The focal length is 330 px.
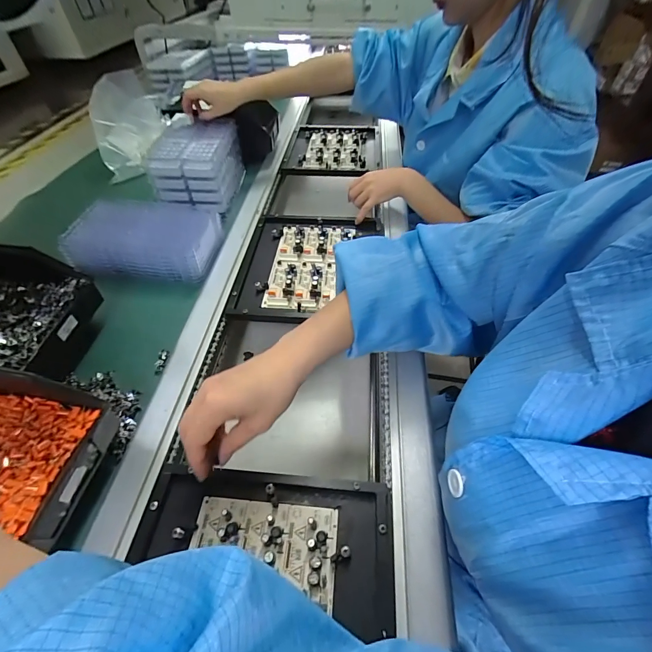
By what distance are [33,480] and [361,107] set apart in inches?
29.17

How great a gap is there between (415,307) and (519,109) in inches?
13.29

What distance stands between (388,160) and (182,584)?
78.7 cm

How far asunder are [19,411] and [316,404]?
338mm

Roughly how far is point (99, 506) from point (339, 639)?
261 mm

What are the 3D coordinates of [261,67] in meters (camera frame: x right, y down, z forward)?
(-0.201, -0.797, 1.033)

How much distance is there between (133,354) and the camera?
1.486 ft

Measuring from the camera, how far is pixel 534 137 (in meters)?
0.445

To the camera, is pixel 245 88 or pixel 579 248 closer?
pixel 579 248

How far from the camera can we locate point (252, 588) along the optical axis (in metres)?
0.171

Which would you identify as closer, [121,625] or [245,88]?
[121,625]

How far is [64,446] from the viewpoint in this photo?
12.29 inches

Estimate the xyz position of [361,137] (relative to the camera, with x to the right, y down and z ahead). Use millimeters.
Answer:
(88, -473, 838)

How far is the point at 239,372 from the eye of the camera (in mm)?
302

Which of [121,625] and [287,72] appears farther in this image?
[287,72]

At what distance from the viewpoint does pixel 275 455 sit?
18.10 inches

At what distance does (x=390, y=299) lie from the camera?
0.331m

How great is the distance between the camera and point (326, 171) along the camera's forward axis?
2.418 ft

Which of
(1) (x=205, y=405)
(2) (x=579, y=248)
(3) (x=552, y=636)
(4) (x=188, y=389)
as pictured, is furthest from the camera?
(4) (x=188, y=389)

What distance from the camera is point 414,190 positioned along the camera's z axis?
595 mm

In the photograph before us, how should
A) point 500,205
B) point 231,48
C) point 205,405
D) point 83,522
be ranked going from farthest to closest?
1. point 231,48
2. point 500,205
3. point 83,522
4. point 205,405

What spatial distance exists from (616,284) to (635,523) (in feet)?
0.432

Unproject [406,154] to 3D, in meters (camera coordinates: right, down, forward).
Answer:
(0.165, -0.353, 0.687)
